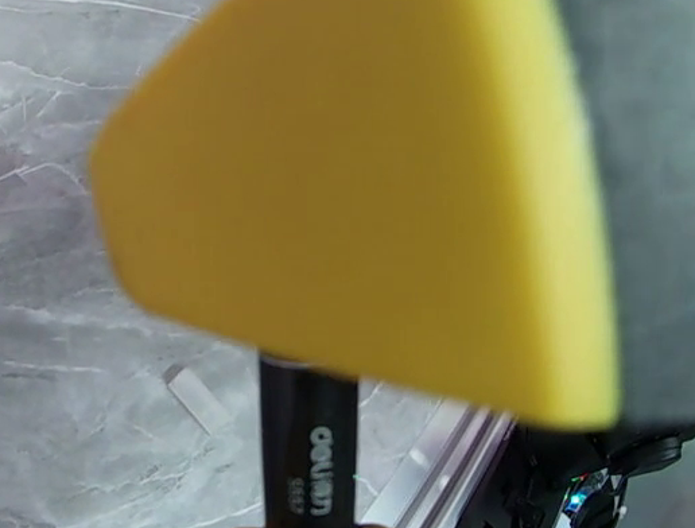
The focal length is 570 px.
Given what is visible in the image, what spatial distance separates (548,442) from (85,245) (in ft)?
1.078

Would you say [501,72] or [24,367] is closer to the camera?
[501,72]

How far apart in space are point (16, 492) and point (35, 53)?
30.6 cm

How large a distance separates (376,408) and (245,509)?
0.356 feet

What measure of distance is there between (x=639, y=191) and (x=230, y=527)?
282 millimetres

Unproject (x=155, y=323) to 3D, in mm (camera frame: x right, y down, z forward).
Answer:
(-106, 33, 299)

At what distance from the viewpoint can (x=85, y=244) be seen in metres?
0.300

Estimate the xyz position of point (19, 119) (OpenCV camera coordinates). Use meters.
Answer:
(-0.215, -0.097, 0.316)

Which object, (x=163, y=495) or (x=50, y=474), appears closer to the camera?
(x=50, y=474)

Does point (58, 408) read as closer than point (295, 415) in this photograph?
No

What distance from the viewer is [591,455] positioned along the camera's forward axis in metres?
0.334

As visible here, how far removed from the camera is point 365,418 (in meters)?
0.336

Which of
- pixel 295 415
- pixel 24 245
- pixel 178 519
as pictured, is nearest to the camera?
pixel 295 415

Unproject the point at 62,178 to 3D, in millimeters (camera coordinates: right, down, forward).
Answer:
(-174, -54, 313)

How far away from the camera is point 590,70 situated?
0.086 feet

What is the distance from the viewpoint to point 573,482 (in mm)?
362

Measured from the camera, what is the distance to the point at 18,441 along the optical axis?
9.00 inches

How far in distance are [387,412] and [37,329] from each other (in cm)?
21.4

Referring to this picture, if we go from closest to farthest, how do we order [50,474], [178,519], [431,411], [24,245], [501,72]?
1. [501,72]
2. [50,474]
3. [178,519]
4. [24,245]
5. [431,411]

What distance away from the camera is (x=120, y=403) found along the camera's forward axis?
10.50 inches

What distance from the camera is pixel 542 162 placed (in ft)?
0.087

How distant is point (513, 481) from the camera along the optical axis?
0.355 metres

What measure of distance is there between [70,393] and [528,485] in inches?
11.78
